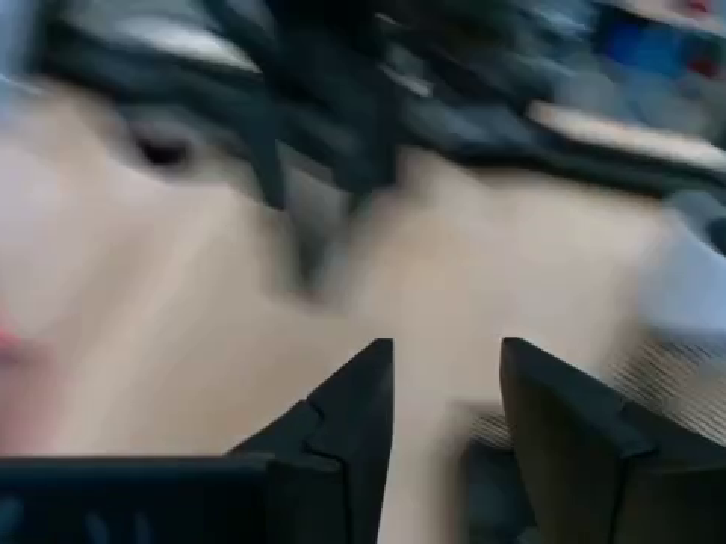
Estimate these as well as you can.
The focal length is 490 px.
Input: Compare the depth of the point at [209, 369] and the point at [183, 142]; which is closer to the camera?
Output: The point at [183, 142].
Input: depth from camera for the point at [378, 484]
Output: 8.2 centimeters.
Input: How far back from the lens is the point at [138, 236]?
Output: 33.6 centimeters.
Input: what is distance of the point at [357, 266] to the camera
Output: 34.2 centimeters.
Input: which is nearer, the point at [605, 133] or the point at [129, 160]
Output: The point at [129, 160].
